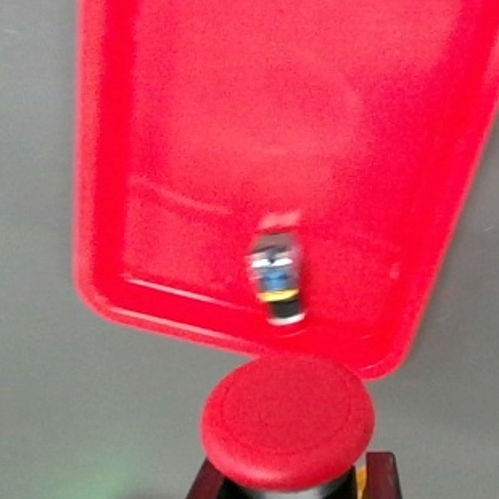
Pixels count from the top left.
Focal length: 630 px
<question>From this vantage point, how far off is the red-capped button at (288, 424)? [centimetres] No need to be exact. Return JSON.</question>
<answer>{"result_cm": 13}</answer>
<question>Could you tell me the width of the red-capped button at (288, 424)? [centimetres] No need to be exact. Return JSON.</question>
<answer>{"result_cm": 4}</answer>
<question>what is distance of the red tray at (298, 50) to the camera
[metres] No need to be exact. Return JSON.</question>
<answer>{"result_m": 0.41}</answer>
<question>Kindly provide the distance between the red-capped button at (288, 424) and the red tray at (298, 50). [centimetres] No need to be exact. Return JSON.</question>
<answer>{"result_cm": 33}</answer>
